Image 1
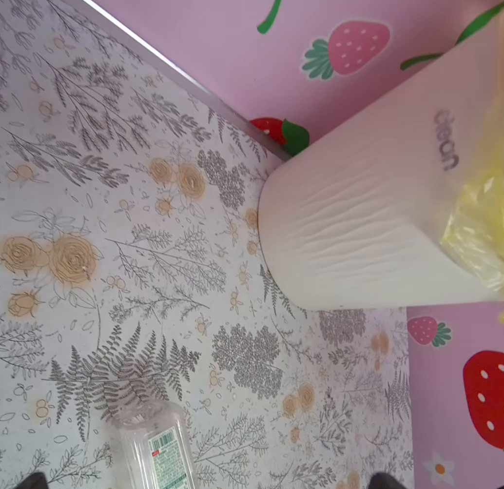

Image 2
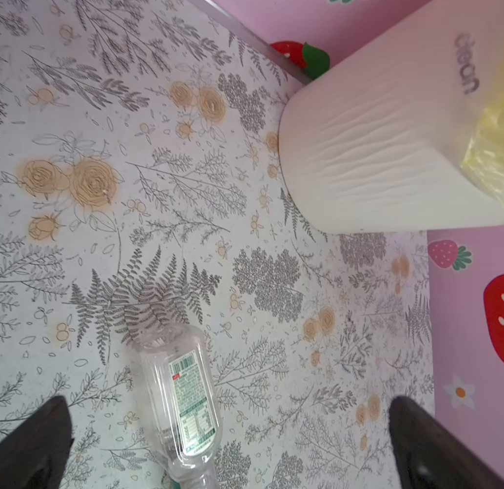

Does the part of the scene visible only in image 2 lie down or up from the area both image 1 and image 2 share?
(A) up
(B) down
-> B
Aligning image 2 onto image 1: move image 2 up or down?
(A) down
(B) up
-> A
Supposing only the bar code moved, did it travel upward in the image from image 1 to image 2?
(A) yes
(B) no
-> A
